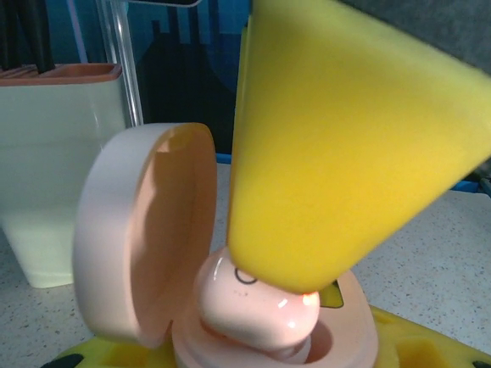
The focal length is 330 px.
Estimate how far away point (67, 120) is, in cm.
26.8
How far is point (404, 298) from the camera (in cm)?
33.0
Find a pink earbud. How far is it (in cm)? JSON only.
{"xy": [266, 318], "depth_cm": 5.3}
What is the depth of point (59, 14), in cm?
56.1
